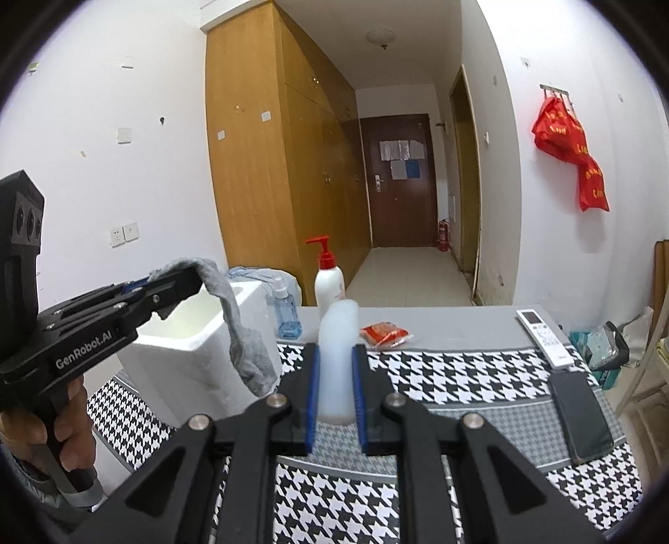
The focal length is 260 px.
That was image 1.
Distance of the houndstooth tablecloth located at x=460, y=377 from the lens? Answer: approx. 33.9 centimeters
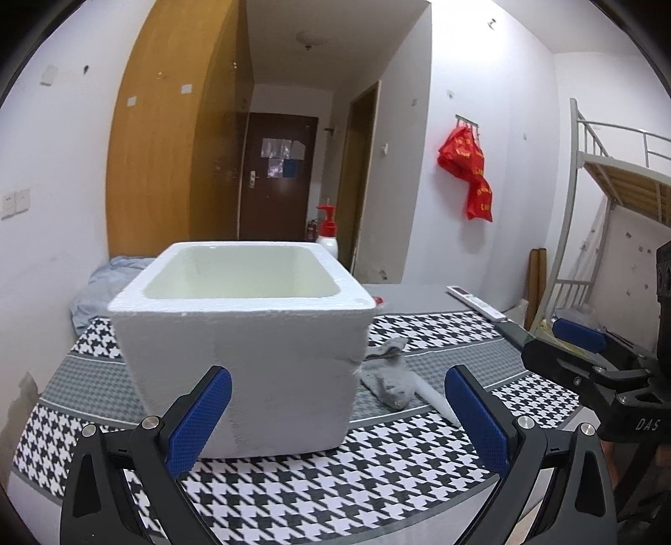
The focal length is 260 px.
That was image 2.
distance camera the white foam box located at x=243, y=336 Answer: approx. 14.2 centimeters
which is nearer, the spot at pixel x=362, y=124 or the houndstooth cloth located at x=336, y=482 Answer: the houndstooth cloth located at x=336, y=482
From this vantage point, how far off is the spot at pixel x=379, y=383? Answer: approx. 31.3 centimeters
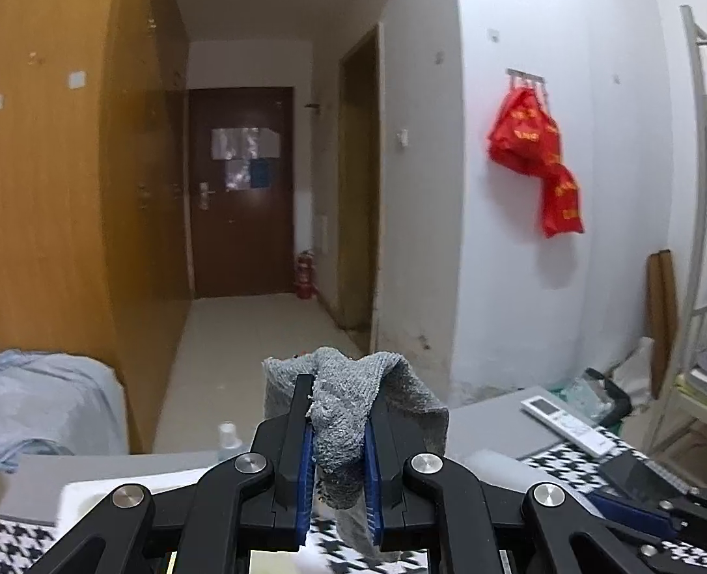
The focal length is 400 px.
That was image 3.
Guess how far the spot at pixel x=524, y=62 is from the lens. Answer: approx. 133.1 centimeters
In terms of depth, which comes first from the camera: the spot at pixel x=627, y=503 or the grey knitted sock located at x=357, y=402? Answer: the grey knitted sock located at x=357, y=402
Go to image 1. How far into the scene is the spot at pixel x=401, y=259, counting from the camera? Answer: approx. 334.6 centimeters
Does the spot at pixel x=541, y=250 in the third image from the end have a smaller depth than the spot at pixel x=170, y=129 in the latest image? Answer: yes
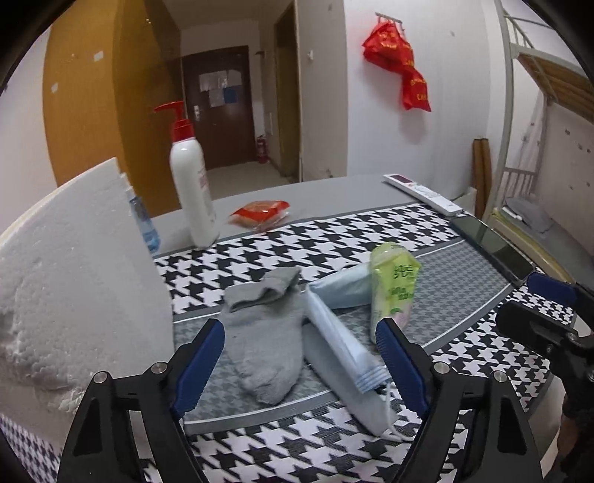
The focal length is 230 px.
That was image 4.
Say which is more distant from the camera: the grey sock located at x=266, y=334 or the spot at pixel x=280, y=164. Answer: the spot at pixel x=280, y=164
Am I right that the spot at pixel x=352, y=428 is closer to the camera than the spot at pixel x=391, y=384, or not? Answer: yes
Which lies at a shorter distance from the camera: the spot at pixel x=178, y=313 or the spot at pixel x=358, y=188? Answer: the spot at pixel x=178, y=313
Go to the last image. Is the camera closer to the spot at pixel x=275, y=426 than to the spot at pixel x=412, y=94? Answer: yes
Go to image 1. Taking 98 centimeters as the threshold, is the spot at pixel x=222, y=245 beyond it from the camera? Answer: yes
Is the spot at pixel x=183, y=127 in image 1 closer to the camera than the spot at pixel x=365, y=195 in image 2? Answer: yes
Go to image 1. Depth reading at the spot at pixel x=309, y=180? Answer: approx. 169.0 centimeters
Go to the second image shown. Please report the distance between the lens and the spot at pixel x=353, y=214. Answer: approx. 284.2 centimeters
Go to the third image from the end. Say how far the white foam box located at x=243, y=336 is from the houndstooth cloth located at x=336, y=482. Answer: approx. 16.4 centimeters
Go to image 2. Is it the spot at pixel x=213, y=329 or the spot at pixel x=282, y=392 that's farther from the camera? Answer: the spot at pixel x=282, y=392
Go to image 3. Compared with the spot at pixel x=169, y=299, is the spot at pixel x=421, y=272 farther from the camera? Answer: no
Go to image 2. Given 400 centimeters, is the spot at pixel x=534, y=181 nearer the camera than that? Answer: yes
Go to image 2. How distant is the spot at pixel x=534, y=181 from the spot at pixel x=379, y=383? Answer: approx. 228.2 centimeters
